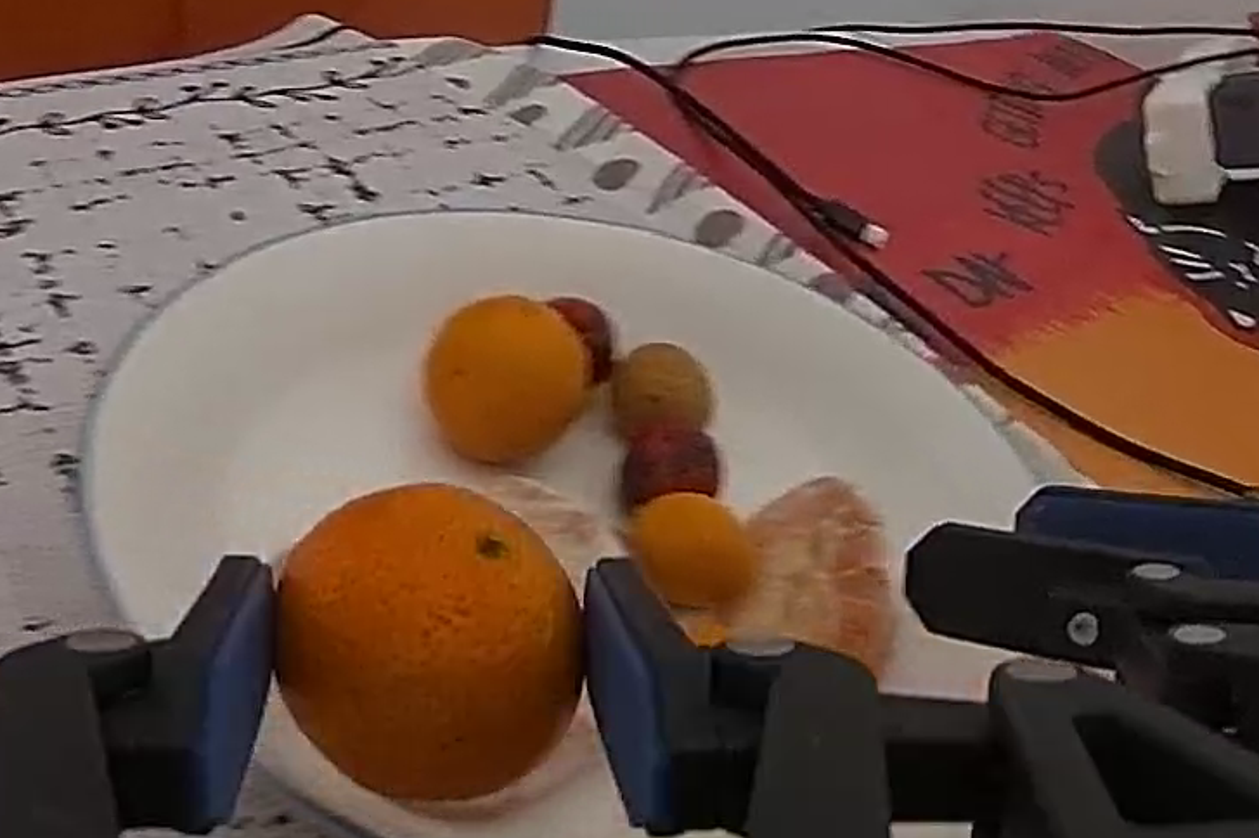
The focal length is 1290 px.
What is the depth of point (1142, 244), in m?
0.511
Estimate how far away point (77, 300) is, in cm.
33.5
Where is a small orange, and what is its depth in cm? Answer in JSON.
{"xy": [425, 622], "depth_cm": 13.7}
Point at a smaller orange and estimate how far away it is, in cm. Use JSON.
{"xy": [693, 551], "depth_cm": 26.1}
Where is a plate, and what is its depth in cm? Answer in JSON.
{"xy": [260, 404], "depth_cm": 28.3}
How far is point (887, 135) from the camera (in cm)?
55.5
